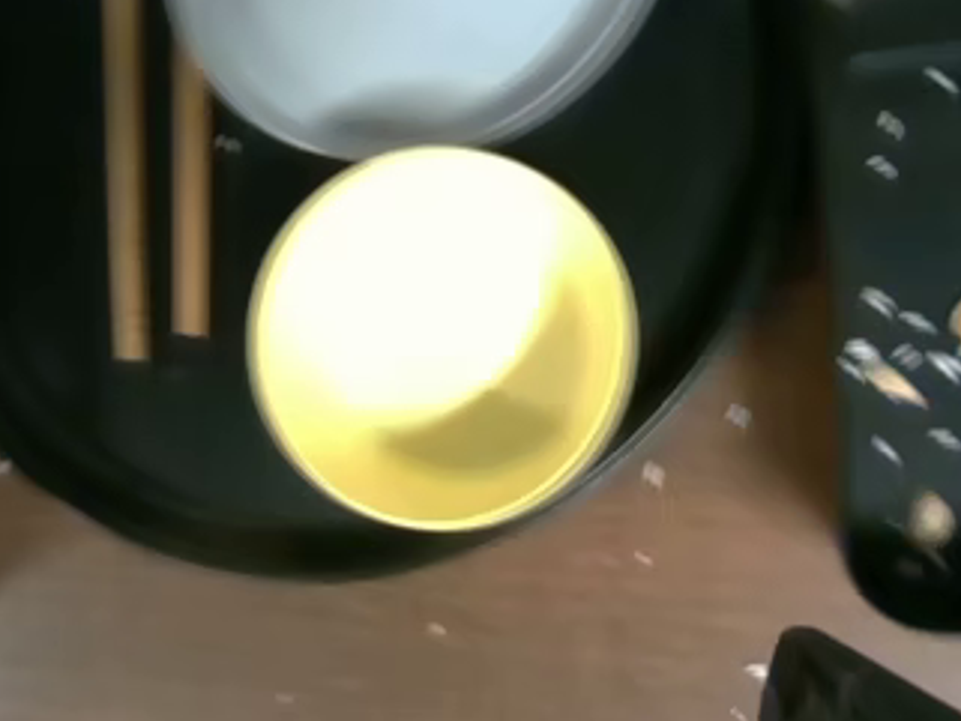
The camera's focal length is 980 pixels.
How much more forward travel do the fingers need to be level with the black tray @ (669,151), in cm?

That'd be 25 centimeters.

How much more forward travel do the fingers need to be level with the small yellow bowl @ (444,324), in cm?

That'd be 25 centimeters.

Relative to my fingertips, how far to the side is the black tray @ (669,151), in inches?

About 4 inches right, I think.

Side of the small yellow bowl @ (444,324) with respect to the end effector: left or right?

Confirmed: right.

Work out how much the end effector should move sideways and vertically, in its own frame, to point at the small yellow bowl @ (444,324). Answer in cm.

It's 4 centimeters right and 8 centimeters down in the gripper's frame.

